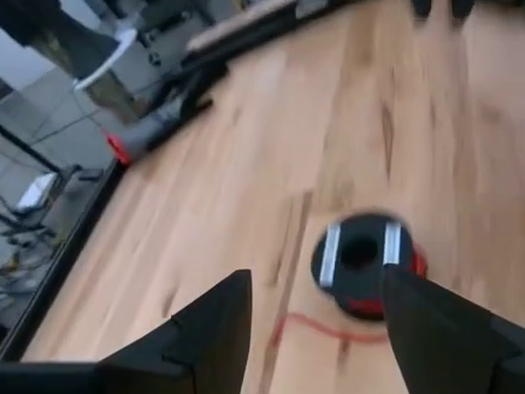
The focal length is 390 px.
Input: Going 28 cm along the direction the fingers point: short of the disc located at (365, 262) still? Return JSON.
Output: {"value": false}
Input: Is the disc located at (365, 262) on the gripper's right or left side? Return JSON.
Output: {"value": "right"}
